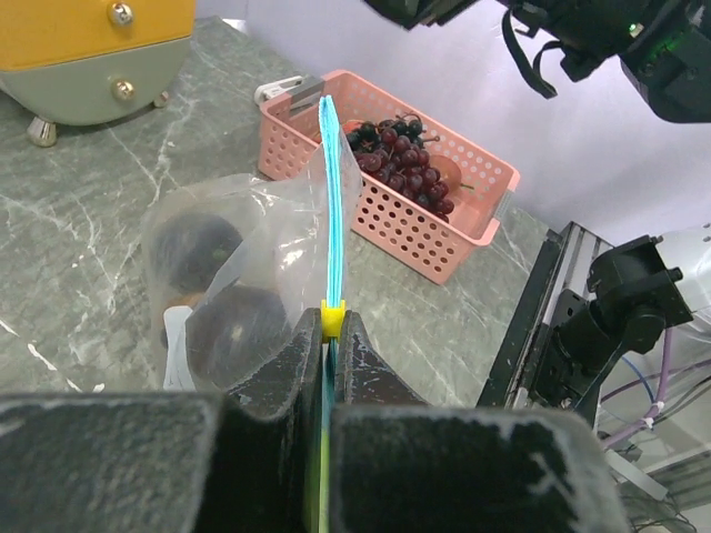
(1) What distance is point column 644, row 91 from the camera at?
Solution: Approx. 27.3 centimeters.
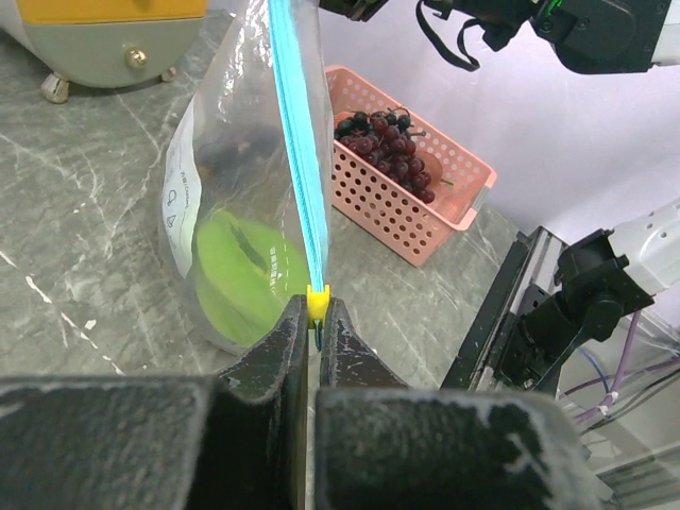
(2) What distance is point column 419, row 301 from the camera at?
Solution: Approx. 48.0 centimeters.
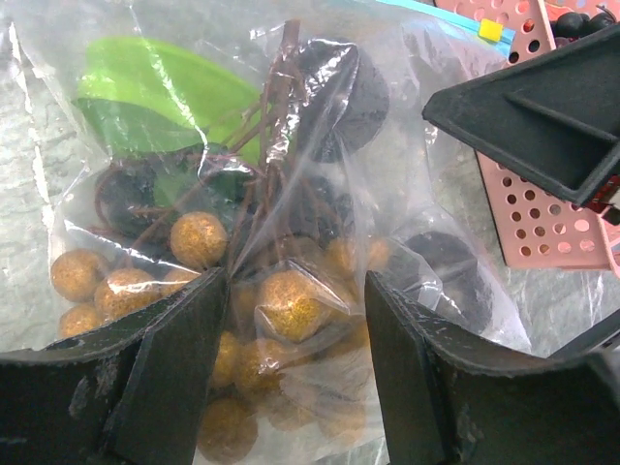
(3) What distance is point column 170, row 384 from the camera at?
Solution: Approx. 9.7 centimeters.
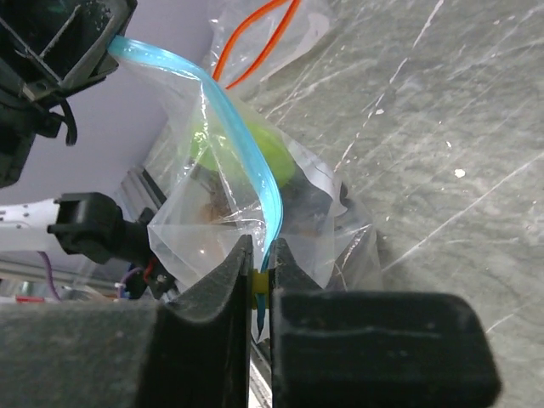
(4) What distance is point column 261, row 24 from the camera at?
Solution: Approx. 49.1 centimeters.
